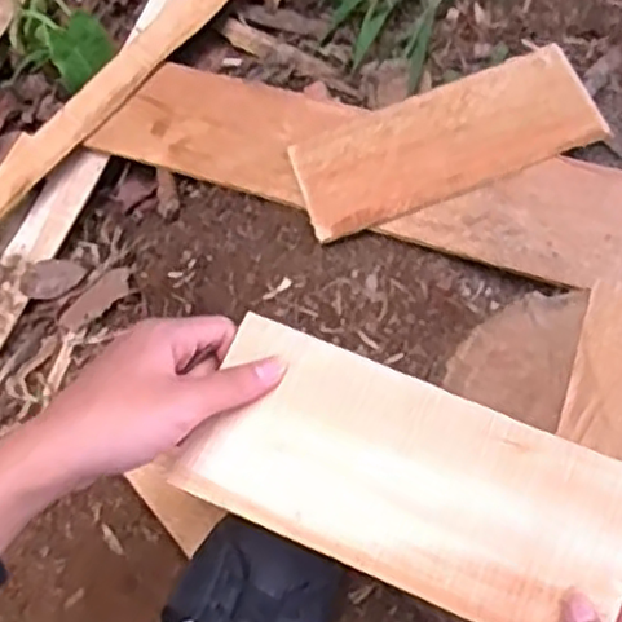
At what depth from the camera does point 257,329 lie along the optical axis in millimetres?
512

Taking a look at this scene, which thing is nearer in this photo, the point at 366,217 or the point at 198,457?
the point at 198,457

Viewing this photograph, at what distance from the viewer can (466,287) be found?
2.227 feet

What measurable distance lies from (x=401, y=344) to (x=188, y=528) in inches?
8.13

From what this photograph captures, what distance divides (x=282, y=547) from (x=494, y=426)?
7.05 inches

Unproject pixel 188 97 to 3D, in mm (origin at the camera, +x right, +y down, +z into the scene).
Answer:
(-114, -198, 830)

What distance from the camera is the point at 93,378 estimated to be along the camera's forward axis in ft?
1.508

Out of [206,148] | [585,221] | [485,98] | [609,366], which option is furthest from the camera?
[206,148]

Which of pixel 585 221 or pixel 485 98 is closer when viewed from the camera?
pixel 585 221

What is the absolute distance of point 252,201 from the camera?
76.3 cm

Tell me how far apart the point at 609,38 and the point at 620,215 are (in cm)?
17.9

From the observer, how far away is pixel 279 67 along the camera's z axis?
830 mm

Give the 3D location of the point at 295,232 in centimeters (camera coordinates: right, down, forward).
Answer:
(-1.2, -6.5, 72.8)

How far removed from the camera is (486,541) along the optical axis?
1.504ft

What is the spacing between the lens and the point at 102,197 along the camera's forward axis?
2.805ft

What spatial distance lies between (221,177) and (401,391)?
0.351 meters

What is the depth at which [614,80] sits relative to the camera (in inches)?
28.31

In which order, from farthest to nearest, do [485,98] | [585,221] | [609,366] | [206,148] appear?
1. [206,148]
2. [485,98]
3. [585,221]
4. [609,366]

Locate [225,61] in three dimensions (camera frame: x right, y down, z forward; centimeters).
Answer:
(-8.3, -24.4, 87.4)

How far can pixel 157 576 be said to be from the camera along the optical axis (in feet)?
2.111

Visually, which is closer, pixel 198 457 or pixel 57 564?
pixel 198 457

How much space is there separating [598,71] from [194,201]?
0.360m

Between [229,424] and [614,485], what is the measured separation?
0.210m
